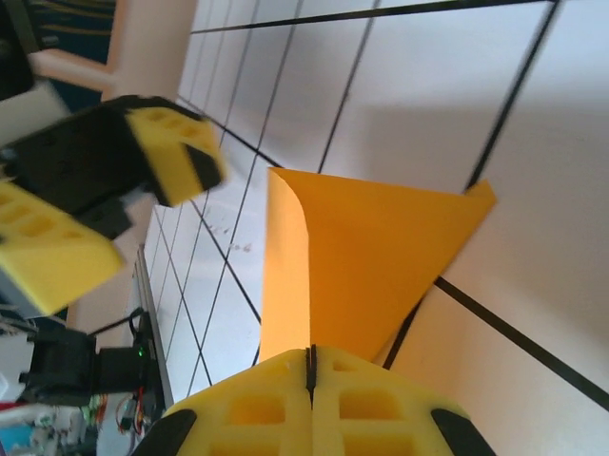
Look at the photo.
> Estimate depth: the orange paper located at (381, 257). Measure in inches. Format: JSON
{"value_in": 5.0}
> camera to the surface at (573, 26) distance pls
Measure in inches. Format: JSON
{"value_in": 4.4}
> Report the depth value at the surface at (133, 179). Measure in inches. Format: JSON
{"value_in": 8.7}
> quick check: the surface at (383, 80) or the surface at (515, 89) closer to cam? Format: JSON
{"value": "surface at (515, 89)"}
